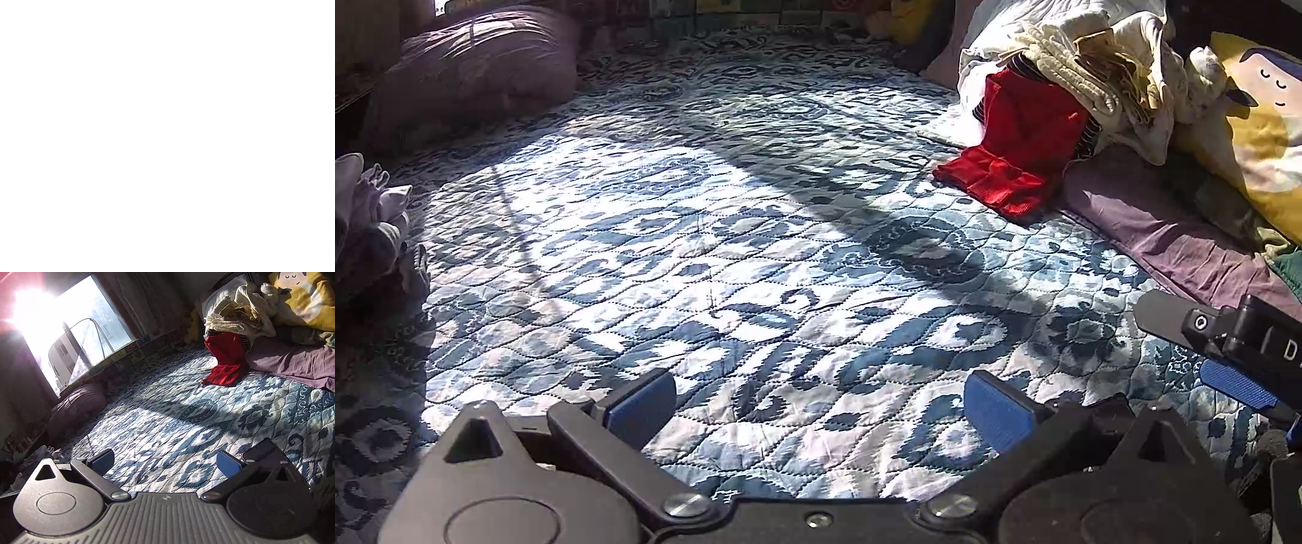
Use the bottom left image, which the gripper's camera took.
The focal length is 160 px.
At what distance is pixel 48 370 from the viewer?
1584mm

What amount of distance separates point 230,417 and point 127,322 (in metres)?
1.73

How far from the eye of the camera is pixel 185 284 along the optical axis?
1.33 metres

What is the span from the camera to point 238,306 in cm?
51.9

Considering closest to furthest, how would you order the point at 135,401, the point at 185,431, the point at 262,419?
the point at 262,419, the point at 185,431, the point at 135,401

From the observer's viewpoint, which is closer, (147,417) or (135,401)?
(147,417)

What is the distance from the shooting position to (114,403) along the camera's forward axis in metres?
1.36

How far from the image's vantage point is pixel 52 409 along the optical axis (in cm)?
136.9

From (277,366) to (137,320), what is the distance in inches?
65.00

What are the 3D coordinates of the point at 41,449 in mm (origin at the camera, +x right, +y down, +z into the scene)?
(-647, 190, 609)

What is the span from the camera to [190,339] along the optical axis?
1657mm

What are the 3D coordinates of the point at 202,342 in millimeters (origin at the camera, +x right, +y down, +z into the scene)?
(374, -715, 1417)

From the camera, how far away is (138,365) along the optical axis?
1834mm

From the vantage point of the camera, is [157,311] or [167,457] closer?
[167,457]

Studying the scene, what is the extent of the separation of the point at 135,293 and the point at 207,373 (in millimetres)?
1447

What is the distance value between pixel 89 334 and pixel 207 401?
172.9cm

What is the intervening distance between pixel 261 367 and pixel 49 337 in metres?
2.35

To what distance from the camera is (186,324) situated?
5.437ft

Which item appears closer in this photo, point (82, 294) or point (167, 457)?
point (167, 457)

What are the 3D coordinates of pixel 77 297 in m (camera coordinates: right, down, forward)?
(-1.153, -1.529, 1.363)

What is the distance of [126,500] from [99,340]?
195.0cm

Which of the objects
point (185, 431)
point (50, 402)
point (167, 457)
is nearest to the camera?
point (167, 457)

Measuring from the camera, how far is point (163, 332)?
5.561 ft
